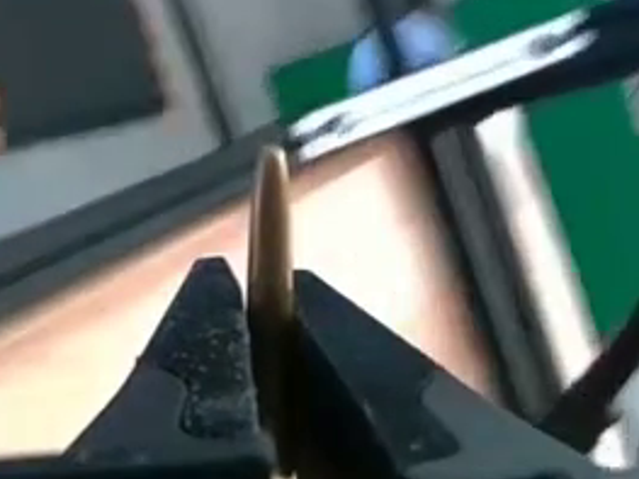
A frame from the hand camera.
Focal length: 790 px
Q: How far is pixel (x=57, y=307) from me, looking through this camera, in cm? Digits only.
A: 25
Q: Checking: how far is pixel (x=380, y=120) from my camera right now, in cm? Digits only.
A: 40
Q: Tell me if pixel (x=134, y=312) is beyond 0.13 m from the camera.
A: Yes
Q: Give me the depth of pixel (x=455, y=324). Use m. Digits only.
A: 0.49
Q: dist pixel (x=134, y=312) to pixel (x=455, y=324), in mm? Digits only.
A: 255
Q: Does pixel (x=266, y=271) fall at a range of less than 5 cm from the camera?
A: No
